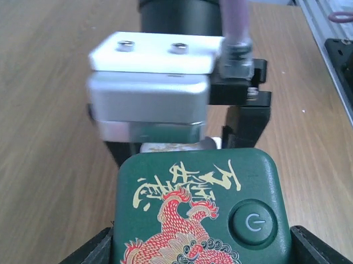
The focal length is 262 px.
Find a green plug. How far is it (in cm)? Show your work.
Pixel: (195, 227)
Edge pixels: (114, 227), (288, 227)
Span in pixels = 288 - 114 = 174 px
Physical span ≈ 5.4 cm
Depth = focal length × physical span / span in pixels = 262 × 5.4 / 174 = 8.1 cm
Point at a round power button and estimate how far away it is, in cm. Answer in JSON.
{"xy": [256, 225], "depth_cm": 7.9}
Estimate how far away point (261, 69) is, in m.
0.15
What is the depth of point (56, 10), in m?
0.46
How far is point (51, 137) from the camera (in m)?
0.30
